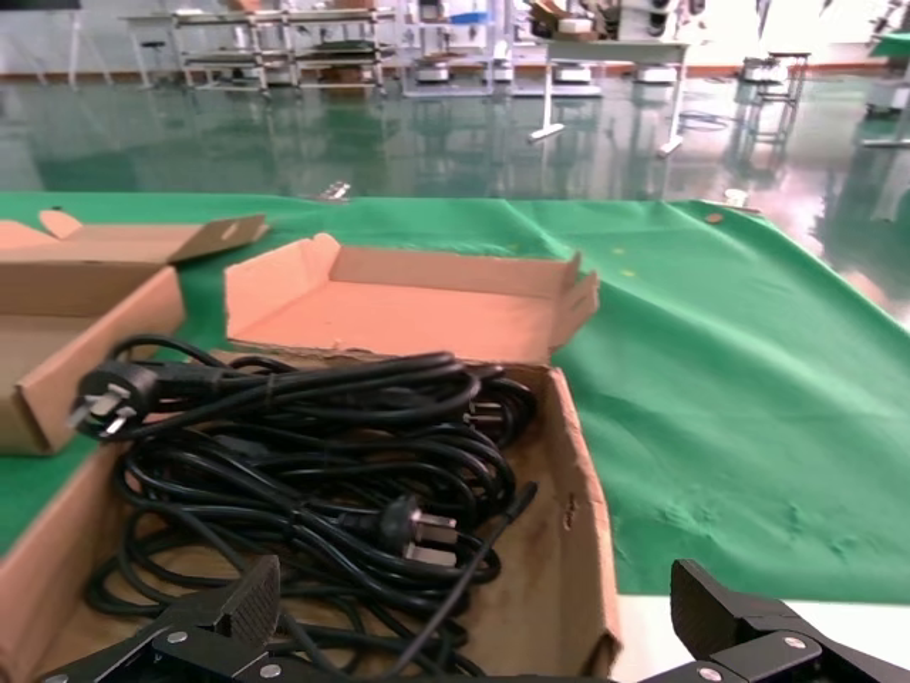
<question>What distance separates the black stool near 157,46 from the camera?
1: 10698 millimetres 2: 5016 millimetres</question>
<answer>2</answer>
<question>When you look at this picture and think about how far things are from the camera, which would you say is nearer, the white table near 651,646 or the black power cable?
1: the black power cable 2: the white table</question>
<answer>2</answer>
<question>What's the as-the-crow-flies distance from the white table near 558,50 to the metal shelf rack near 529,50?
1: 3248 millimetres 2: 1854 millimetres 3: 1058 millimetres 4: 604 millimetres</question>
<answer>2</answer>
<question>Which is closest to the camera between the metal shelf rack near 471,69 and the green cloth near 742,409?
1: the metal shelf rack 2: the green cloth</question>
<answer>2</answer>
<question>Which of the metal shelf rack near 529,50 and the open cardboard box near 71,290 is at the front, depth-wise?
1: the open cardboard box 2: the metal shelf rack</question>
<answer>1</answer>
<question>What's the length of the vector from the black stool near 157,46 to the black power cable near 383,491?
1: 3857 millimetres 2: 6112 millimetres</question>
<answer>2</answer>
